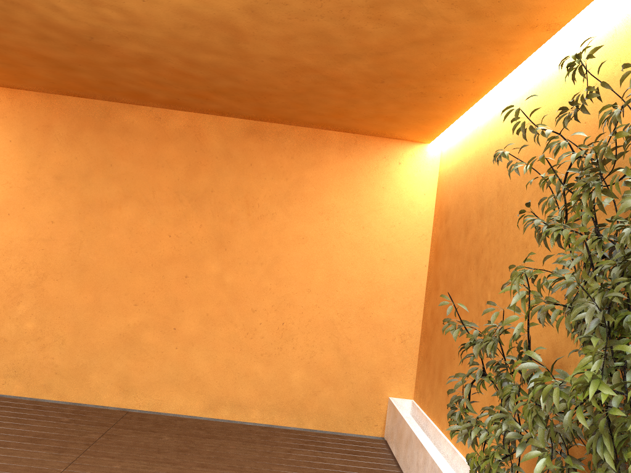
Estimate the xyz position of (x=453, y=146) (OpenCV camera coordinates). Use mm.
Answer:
(1304, -854, 5172)

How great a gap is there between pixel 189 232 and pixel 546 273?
3554 mm

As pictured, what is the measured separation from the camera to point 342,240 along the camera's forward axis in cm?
552

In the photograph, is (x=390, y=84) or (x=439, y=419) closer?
(x=390, y=84)

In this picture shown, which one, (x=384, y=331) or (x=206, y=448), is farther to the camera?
(x=384, y=331)

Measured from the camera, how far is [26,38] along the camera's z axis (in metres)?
3.99

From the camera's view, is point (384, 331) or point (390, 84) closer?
point (390, 84)

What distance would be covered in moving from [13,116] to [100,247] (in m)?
1.58

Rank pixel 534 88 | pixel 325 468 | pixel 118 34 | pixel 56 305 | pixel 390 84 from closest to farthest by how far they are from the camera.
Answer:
1. pixel 534 88
2. pixel 118 34
3. pixel 390 84
4. pixel 325 468
5. pixel 56 305

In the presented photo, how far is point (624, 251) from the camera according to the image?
1.78 m

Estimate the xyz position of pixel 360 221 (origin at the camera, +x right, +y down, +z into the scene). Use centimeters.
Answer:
(46, -15, 554)

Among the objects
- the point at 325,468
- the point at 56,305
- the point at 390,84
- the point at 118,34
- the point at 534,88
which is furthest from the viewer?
the point at 56,305

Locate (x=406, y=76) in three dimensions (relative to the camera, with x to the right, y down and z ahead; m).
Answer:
(0.63, -1.12, 3.82)

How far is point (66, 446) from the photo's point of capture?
4.17 metres

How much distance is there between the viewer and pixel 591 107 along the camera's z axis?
270 cm

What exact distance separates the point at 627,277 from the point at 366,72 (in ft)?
8.21

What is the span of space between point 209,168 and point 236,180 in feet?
0.96

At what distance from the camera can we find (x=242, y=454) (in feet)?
14.7

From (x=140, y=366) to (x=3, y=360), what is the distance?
1.32 metres

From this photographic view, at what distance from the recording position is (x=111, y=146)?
5.48 metres

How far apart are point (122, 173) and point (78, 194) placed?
48 cm

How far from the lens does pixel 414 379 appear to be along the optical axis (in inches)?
216

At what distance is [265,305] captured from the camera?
5462mm
